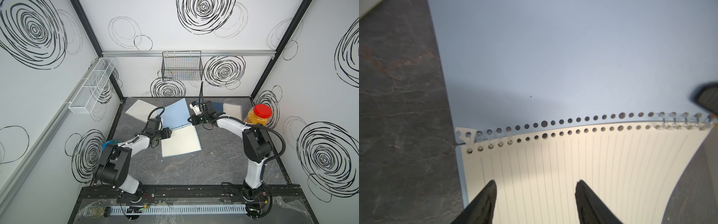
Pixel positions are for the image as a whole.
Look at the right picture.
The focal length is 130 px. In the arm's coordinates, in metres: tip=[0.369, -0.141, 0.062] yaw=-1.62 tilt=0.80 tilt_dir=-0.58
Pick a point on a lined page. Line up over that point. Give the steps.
Lined page: at (553, 164)
Spot straight below the gripper: (516, 170)
Offset right in the picture ≈ 0.039 m
Offset up in the picture ≈ 0.004 m
Picture right, in the arm's axes = (cos(yaw), sin(yaw)) = (cos(-1.62), sin(-1.62)) = (-0.049, -0.999)
Picture up, in the arm's axes = (-sin(yaw), cos(yaw)) = (0.999, -0.049)
Move = offset right × picture right + offset up × picture up = 0.039 × (-0.049, -0.999) + 0.004 × (0.999, -0.049) = (0.002, -0.039) m
Goal = tip + move = (0.369, -0.141) + (0.002, -0.039) = (0.371, -0.180) m
Length of the move = √(0.002² + (-0.039)²) = 0.039 m
Lined up before the move (within 0.02 m)? 0.039 ≥ 0.02, so no
